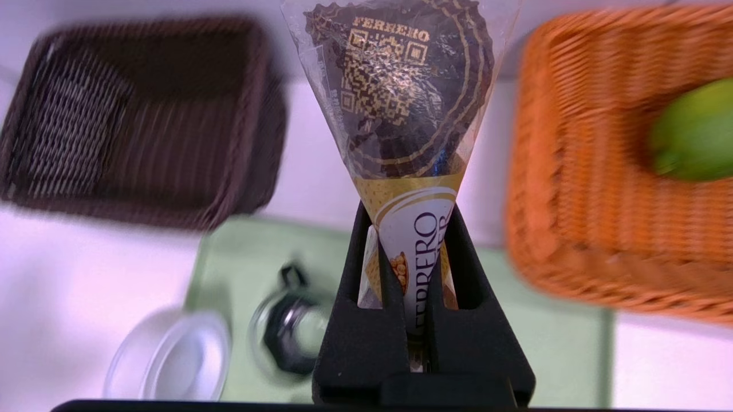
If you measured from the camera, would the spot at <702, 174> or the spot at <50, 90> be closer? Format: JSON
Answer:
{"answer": "spot at <702, 174>"}
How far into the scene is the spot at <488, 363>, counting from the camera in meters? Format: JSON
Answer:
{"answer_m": 0.067}
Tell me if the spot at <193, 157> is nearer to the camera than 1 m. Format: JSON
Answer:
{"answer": true}
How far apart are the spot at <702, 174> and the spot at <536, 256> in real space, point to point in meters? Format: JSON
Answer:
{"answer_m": 0.127}
